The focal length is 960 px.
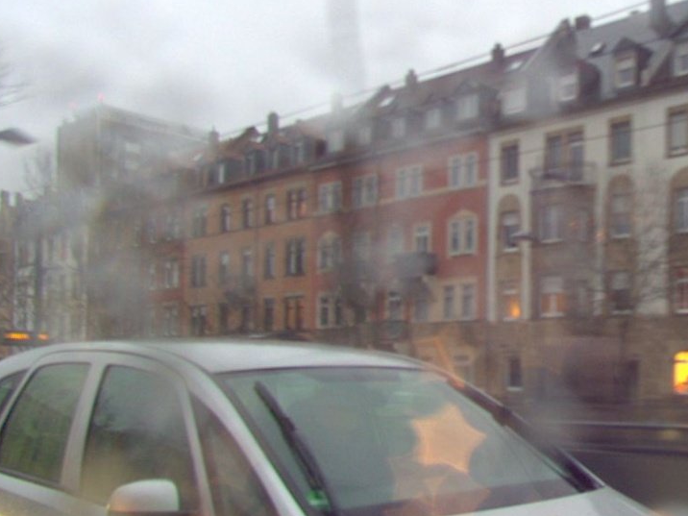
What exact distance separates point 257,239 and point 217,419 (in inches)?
2459

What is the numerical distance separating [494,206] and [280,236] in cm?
1897

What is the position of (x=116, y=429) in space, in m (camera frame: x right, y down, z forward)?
(-0.82, 0.61, 3.66)

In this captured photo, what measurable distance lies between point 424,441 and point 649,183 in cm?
4107

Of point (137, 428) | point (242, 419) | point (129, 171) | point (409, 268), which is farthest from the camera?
point (409, 268)

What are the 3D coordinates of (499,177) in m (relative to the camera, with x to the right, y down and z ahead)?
(8.15, -4.15, 50.03)

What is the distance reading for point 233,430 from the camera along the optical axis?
4758mm

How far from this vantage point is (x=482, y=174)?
5086 centimetres

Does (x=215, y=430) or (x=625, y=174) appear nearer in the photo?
(x=215, y=430)

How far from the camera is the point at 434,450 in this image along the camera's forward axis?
4228 millimetres

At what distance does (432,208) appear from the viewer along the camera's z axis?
177ft

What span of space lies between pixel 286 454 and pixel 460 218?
47833 millimetres

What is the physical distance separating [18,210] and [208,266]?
3375 centimetres

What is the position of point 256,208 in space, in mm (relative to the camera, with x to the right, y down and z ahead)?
(-5653, -3097, 67168)

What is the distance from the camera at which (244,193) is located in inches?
2695

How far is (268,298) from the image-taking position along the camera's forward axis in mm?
65176

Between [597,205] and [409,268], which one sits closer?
[597,205]

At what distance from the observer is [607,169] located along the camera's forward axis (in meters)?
44.5

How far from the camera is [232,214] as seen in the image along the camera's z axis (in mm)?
69432

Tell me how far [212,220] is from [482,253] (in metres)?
26.6

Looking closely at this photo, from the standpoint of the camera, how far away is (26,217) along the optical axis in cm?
3778

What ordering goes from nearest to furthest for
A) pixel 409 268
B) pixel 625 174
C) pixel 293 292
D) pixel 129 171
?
pixel 129 171, pixel 625 174, pixel 409 268, pixel 293 292

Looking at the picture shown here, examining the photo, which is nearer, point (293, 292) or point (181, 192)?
point (181, 192)
